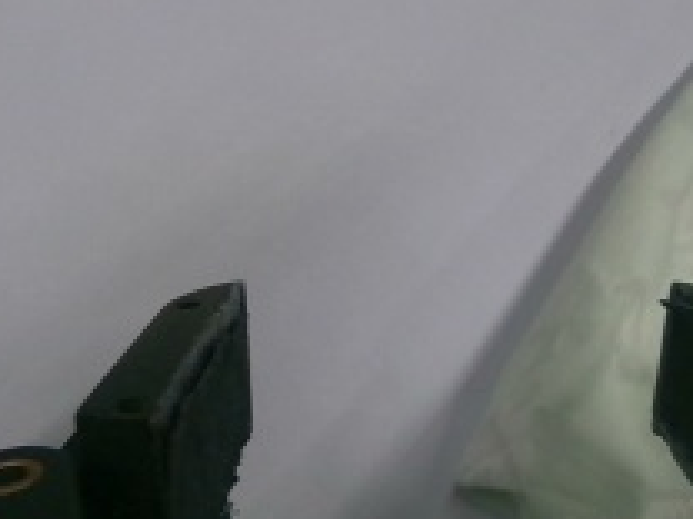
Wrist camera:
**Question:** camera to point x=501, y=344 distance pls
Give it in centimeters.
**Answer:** It's 14.1 cm away.

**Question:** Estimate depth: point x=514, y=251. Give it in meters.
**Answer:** It's about 0.153 m away.

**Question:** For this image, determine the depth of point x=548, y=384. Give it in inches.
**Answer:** Around 5.2 in.

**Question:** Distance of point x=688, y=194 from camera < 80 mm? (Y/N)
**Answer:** N

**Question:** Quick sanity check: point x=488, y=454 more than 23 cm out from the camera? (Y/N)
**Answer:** N

